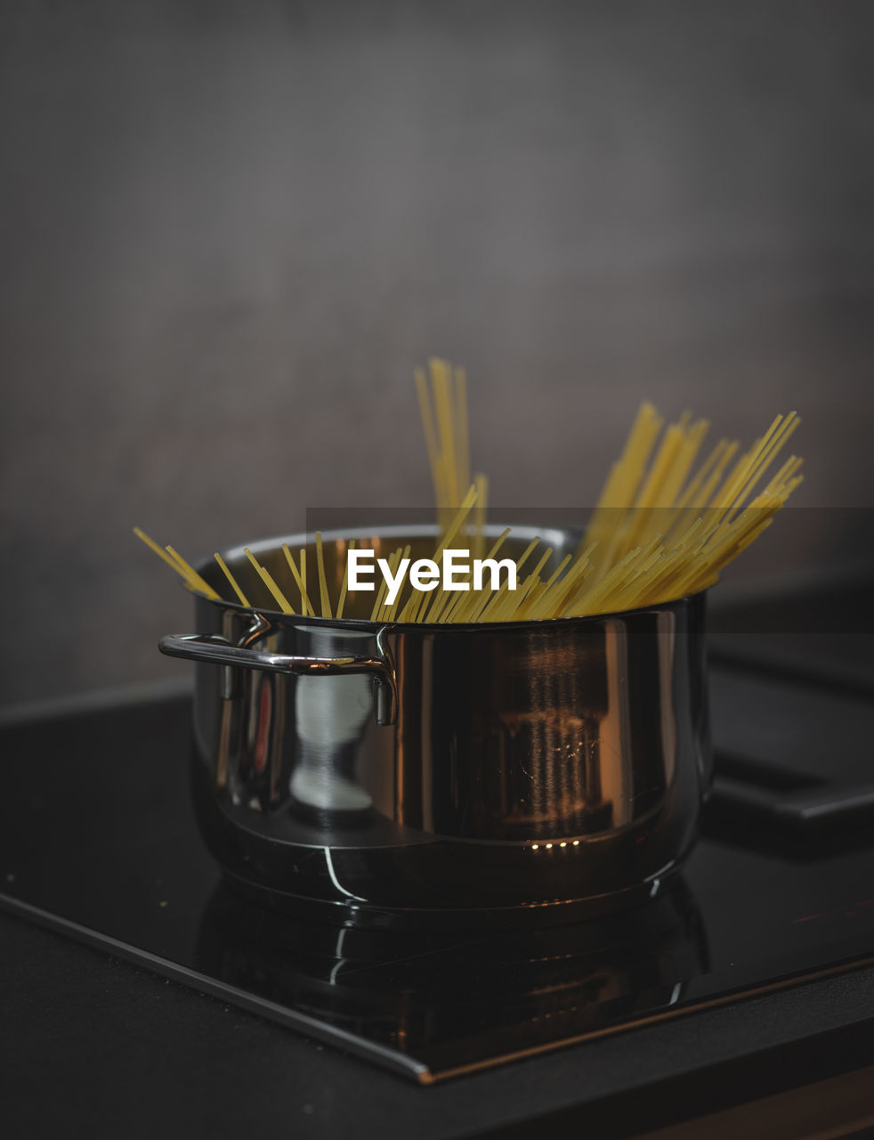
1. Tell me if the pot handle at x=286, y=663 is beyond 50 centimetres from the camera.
Yes
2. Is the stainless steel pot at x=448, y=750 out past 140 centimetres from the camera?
No
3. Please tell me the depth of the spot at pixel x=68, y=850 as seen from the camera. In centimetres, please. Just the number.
94.7
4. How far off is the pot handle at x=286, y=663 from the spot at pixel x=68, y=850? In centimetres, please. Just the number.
20.6
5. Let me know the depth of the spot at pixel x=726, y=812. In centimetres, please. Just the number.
98.7
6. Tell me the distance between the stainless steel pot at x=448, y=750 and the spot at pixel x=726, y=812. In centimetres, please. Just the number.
22.5
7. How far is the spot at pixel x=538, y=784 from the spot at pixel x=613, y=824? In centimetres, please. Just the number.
3.5
